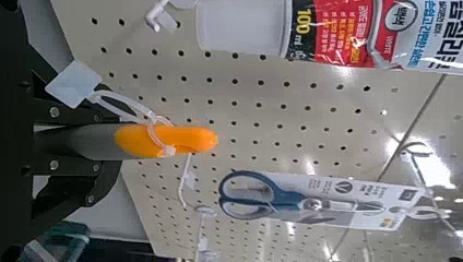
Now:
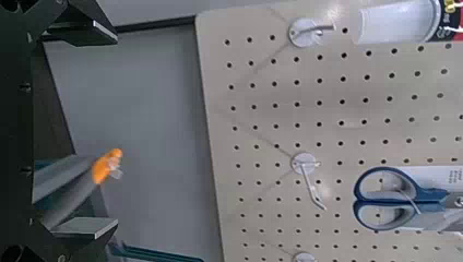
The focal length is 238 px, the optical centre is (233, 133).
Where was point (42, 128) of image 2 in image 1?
out of view
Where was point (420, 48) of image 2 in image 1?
hidden
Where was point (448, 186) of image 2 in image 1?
[306, 190]
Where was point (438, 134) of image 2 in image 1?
[333, 125]
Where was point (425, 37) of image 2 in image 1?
[280, 55]
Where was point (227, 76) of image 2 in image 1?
[95, 34]
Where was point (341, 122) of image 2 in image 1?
[234, 103]
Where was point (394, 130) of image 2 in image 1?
[290, 116]
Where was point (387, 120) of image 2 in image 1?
[283, 106]
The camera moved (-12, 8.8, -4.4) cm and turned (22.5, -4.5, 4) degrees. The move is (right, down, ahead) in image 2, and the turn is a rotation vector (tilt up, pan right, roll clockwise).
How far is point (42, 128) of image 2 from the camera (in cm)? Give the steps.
Same point in image 1: out of view, so can't triangulate
Estimated depth ≈ 36.7 cm
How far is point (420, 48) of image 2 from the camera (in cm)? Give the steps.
Same point in image 1: hidden, so can't triangulate
Estimated depth ≈ 27.9 cm
